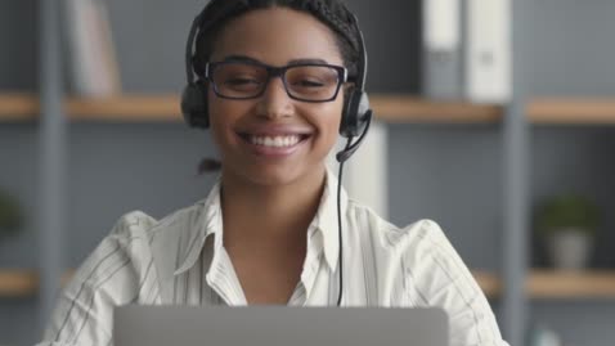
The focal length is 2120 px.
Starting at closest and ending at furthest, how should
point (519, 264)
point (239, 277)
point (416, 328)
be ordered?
point (416, 328) < point (239, 277) < point (519, 264)

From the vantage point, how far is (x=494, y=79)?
16.7 ft

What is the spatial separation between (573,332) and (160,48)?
4.35 feet

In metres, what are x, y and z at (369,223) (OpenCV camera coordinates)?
(0.08, 0.07, 2.79)

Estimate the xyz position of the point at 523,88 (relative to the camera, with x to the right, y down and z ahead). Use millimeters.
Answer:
(527, -208, 5175)

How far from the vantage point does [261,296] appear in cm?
269

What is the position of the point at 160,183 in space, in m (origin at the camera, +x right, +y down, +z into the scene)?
(-0.39, 0.03, 5.61)

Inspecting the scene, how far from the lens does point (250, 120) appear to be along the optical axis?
2611mm

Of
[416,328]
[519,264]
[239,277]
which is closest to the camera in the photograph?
[416,328]

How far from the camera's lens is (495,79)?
5099 millimetres

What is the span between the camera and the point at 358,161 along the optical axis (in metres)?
5.11

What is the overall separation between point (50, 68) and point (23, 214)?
546 millimetres

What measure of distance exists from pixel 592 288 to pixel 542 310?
35cm

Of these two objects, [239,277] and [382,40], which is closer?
[239,277]

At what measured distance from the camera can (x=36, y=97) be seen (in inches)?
208

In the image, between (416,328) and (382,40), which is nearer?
(416,328)

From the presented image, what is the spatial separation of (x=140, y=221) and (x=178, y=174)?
9.24ft

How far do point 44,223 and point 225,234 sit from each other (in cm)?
261

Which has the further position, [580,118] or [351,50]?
[580,118]

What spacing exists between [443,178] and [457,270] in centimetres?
298

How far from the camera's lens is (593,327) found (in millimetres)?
5585

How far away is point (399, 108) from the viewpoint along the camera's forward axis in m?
5.20

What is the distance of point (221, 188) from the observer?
277 cm
